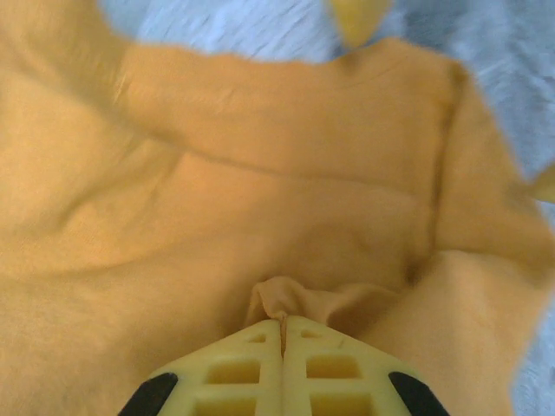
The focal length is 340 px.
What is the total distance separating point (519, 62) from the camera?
0.758 feet

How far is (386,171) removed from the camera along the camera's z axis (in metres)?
0.153

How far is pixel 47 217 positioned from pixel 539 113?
0.288 metres

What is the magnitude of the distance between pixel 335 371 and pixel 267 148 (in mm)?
87

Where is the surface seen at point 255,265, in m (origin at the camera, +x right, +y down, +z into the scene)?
(-0.008, 0.020, 0.117)

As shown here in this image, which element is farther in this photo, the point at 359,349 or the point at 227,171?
the point at 227,171

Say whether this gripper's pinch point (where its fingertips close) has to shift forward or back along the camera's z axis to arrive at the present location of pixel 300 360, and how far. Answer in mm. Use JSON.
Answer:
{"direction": "back", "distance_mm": 24}

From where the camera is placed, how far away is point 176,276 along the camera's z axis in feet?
0.347

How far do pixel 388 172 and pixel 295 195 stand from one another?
0.161ft

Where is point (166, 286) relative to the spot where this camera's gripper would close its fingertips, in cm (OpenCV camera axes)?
(-3.6, -1.1, 1.0)

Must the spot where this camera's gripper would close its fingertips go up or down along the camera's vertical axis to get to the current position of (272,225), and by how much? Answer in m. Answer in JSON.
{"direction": "up", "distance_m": 0.029}

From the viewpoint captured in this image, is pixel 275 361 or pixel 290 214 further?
pixel 290 214

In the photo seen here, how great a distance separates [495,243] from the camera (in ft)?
0.463

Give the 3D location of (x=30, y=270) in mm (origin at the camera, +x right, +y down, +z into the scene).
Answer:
(-68, 17, 92)

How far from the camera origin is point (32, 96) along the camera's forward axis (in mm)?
99

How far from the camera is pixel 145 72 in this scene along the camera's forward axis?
0.124 metres

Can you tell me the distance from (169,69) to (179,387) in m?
0.111

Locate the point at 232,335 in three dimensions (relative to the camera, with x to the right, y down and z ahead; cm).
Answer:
(-1.1, 3.0, 8.0)

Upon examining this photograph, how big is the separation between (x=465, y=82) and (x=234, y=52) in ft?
0.381

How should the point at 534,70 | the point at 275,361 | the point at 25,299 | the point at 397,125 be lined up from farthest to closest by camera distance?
1. the point at 534,70
2. the point at 397,125
3. the point at 25,299
4. the point at 275,361

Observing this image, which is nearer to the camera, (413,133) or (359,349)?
(359,349)

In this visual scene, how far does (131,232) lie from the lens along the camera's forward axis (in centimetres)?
10.4

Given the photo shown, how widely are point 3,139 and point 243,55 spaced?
91 millimetres

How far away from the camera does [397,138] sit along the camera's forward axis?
0.160 metres

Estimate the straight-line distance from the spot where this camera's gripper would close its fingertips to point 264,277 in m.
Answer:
0.027

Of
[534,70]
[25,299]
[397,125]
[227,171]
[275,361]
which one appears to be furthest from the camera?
[534,70]

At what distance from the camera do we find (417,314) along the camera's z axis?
11.7 cm
